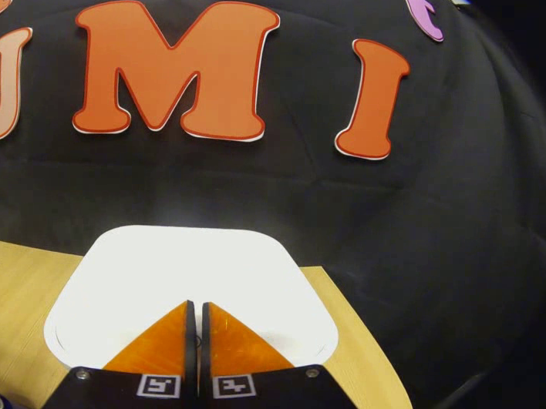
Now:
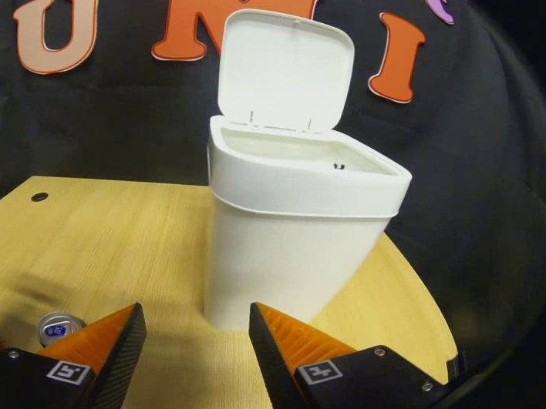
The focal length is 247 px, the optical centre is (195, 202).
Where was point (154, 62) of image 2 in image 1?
[77, 134]
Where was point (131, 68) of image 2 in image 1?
[60, 139]
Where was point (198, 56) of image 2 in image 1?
[121, 128]
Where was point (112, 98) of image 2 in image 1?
[42, 172]
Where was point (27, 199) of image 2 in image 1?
out of view
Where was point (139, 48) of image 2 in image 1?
[61, 117]
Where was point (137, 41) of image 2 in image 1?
[63, 105]
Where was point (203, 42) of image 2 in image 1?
[126, 108]
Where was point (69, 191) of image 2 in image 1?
[17, 261]
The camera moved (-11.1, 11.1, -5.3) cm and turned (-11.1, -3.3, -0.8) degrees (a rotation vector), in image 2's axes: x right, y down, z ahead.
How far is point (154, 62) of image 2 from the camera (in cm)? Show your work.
In image 1: (77, 134)
Lens distortion: too large to triangulate
Estimated depth ~ 44.5 cm
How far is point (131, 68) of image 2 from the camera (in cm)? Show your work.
In image 1: (60, 139)
Lens distortion: too large to triangulate
Estimated depth ~ 46.0 cm
